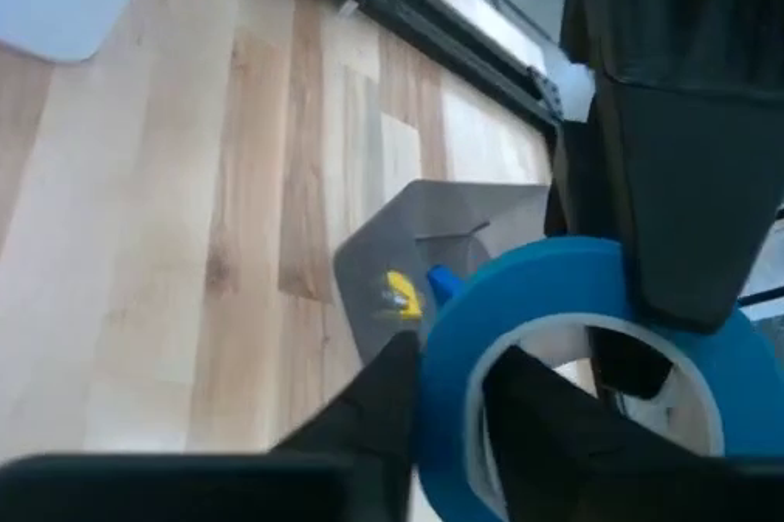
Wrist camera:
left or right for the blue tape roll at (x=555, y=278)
right
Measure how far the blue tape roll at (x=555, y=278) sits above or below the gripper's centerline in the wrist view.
up: 0.9 inches
